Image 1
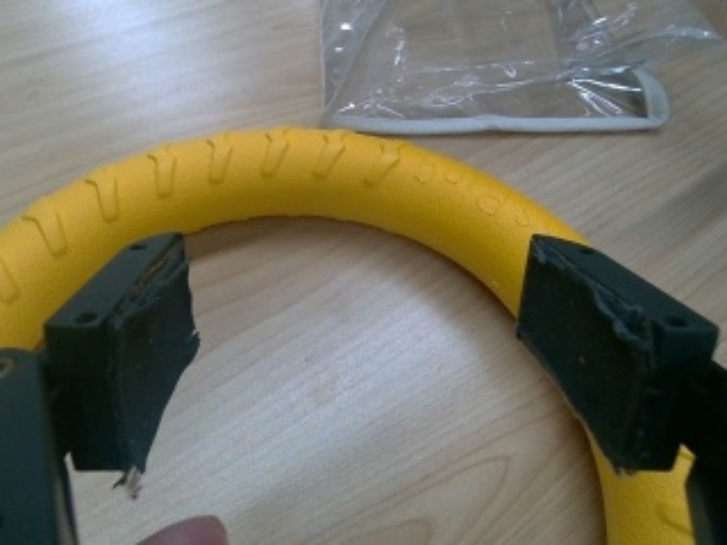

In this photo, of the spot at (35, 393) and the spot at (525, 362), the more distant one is the spot at (525, 362).
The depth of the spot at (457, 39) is 34.2 cm.
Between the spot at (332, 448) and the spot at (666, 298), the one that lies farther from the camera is the spot at (332, 448).
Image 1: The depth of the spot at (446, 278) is 23.6 cm.
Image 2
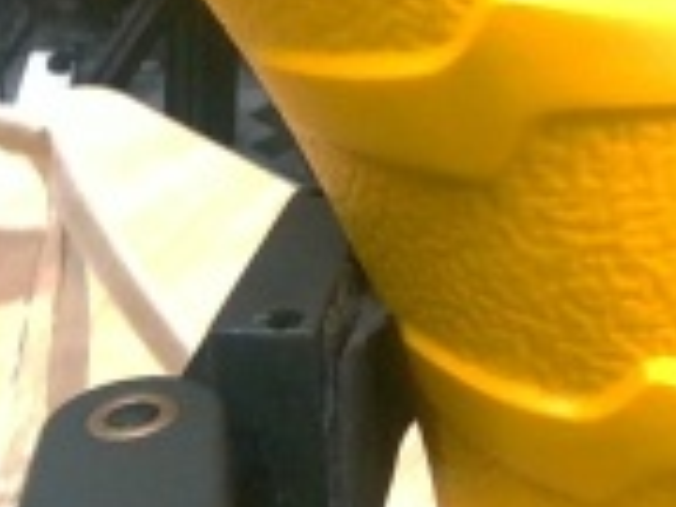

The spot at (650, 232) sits 7.4 cm from the camera.
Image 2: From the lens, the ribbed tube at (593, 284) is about 7.6 cm away.
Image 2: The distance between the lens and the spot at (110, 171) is 55.4 cm.
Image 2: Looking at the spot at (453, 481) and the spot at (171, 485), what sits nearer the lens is the spot at (171, 485).
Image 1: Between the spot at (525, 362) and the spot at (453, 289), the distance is 4.4 cm.
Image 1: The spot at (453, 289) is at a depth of 23.3 cm.
